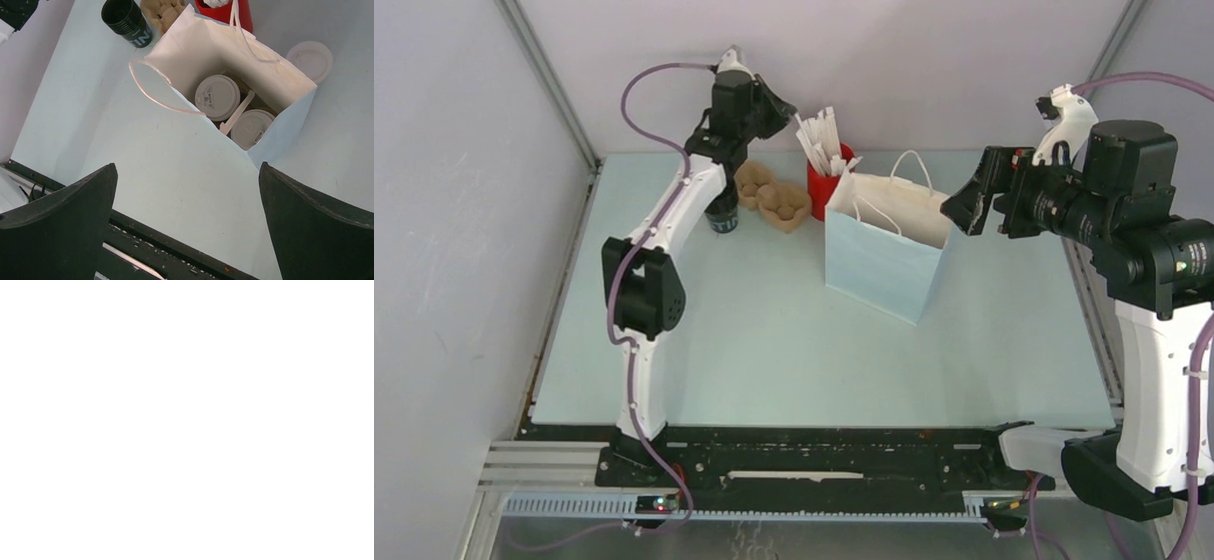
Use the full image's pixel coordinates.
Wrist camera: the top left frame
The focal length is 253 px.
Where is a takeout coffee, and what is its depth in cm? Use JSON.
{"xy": [217, 97], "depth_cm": 49.1}
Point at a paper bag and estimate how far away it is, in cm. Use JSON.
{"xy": [197, 47], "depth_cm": 43.5}
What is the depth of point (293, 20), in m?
0.592
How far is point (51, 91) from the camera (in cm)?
80.5
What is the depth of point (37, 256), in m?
0.071
